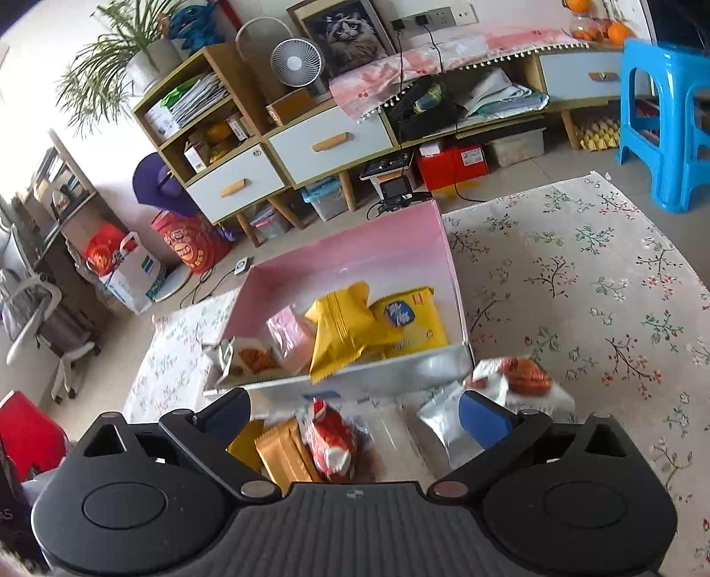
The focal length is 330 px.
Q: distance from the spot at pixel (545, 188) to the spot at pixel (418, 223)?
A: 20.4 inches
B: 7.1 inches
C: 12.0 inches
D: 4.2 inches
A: B
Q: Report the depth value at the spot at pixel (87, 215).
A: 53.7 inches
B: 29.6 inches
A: A
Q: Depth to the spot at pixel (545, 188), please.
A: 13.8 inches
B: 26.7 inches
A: A
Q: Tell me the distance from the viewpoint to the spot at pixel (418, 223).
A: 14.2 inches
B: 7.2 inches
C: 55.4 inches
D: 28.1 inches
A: A
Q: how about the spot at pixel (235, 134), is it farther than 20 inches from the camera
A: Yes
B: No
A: A
